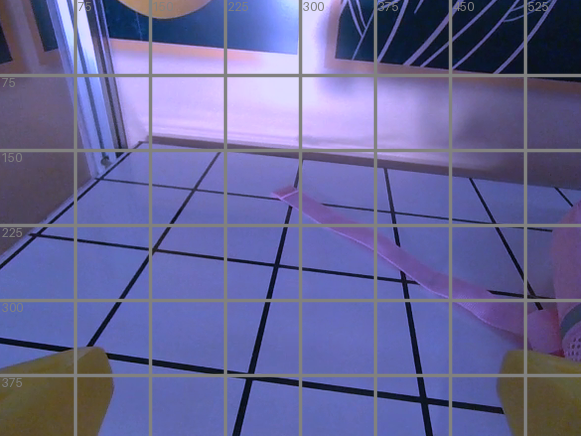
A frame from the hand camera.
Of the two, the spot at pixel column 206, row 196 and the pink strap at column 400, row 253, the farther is the spot at pixel column 206, row 196.
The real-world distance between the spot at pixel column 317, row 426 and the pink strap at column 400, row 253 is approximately 168mm.
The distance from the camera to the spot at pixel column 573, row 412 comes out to 69mm.
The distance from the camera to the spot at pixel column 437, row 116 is 454mm.
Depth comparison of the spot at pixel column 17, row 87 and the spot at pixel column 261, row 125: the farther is the spot at pixel column 261, row 125.
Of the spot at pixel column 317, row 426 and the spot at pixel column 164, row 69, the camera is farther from the spot at pixel column 164, row 69.
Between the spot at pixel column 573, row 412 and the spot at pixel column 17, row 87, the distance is 458mm.
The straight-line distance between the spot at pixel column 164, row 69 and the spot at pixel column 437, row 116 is 324mm.
